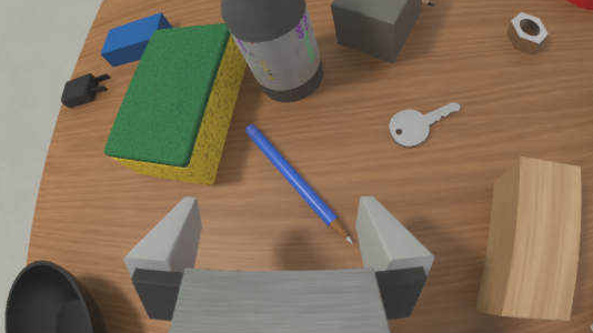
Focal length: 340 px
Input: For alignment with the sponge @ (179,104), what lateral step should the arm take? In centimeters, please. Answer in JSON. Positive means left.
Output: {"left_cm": 6}
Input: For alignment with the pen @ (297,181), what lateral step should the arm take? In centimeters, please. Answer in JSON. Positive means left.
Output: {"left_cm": -1}
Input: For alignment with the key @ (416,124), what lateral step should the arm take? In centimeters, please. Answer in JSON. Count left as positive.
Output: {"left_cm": -8}
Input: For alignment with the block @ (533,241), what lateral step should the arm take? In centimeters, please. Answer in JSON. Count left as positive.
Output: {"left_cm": -11}
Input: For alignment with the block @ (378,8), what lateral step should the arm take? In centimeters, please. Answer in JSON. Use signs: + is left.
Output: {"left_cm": -6}
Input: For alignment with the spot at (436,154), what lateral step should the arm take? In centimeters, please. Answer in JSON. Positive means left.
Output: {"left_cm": -9}
